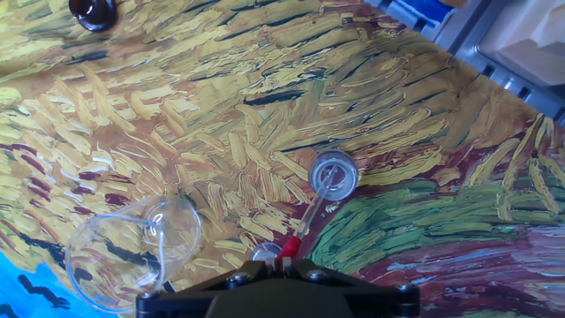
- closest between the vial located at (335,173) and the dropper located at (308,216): The vial.
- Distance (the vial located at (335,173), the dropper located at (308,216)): 0.090m.
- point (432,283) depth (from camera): 0.406m.
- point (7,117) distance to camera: 0.443m.
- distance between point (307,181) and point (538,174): 0.222m.
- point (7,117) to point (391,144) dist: 0.418m.
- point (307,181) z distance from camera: 0.412m.
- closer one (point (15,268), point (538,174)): Point (538,174).
